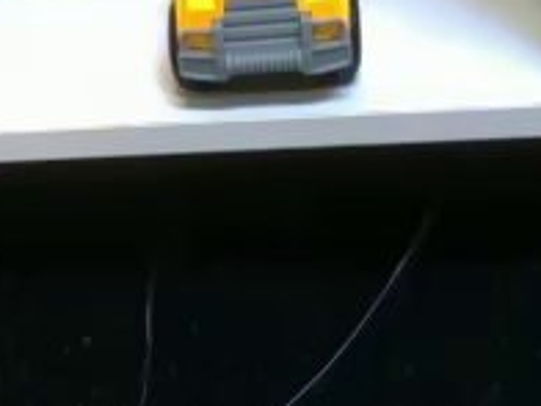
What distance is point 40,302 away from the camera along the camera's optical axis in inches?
14.39

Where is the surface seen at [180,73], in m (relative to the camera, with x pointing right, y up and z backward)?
(-0.030, 0.043, -0.298)

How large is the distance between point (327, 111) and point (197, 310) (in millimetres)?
105

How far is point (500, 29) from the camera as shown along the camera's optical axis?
0.344 m

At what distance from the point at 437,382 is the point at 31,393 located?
0.146 m

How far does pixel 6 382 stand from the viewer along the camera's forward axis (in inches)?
12.90

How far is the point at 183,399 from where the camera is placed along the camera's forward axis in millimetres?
317

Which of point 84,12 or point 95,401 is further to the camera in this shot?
point 84,12

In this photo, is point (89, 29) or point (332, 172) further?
point (332, 172)

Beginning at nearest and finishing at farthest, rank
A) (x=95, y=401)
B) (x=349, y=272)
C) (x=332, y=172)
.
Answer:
(x=95, y=401) → (x=349, y=272) → (x=332, y=172)

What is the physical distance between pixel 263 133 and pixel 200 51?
0.115 ft

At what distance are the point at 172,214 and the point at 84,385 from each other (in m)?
0.113

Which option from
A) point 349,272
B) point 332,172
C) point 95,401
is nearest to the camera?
point 95,401

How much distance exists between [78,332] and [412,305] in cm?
13.2

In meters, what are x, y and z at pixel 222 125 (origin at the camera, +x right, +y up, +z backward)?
(-0.017, 0.026, -0.299)

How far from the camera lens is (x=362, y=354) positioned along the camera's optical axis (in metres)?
0.331

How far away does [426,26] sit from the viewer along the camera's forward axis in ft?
1.154

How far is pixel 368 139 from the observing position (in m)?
0.302

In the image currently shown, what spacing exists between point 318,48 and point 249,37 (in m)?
0.022

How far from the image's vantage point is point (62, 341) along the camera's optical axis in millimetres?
346

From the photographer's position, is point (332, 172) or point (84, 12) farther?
point (332, 172)

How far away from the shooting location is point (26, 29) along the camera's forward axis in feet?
1.242

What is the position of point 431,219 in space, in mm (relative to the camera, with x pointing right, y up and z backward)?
(70, -7, -401)
